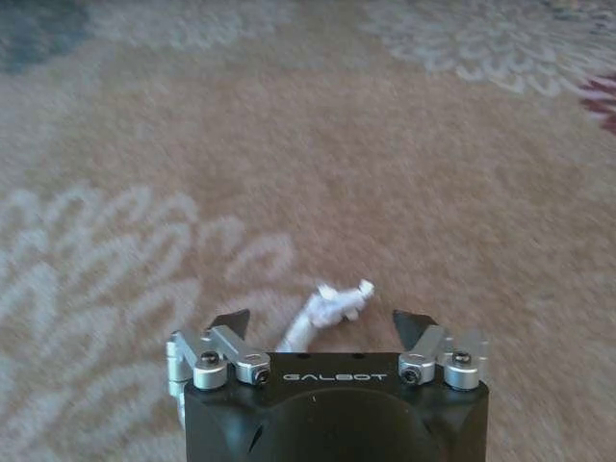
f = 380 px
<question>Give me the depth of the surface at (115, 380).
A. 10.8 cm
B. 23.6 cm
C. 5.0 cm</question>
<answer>B. 23.6 cm</answer>
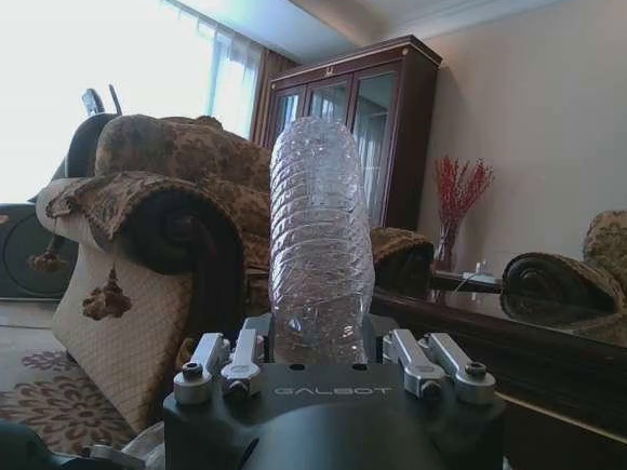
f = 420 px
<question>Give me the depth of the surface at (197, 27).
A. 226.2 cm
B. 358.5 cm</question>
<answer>B. 358.5 cm</answer>
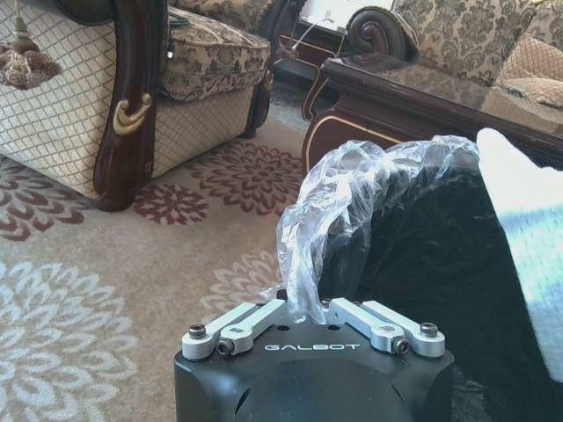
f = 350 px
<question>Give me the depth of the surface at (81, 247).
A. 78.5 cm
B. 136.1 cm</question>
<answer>A. 78.5 cm</answer>
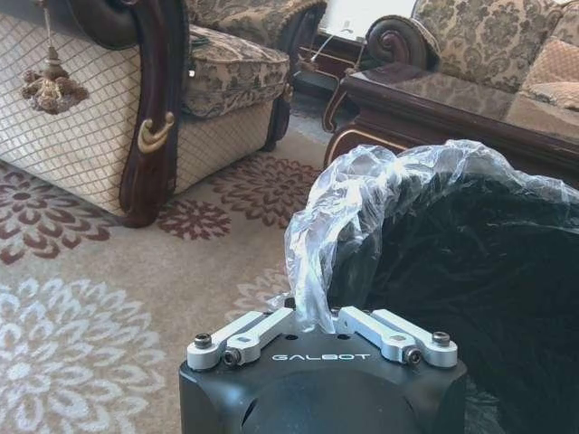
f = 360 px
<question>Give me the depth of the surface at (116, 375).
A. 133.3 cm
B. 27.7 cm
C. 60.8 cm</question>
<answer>C. 60.8 cm</answer>
